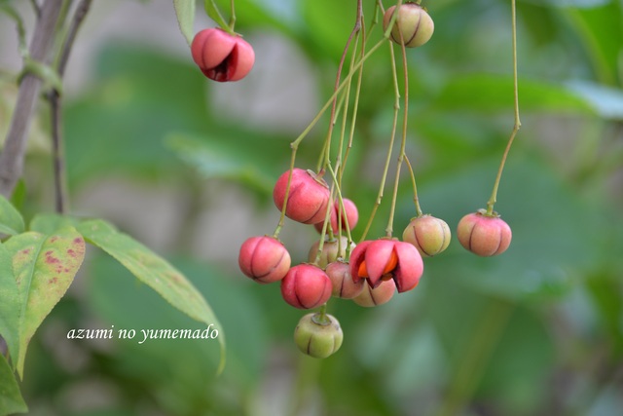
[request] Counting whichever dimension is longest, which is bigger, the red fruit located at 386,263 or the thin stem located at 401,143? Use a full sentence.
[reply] Comparing the red fruit located at 386,263 with the thin stem located at 401,143 by longest dimension, the larger is the thin stem.
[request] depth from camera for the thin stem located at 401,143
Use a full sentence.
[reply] The thin stem located at 401,143 has a depth from the camera of 0.232 m.
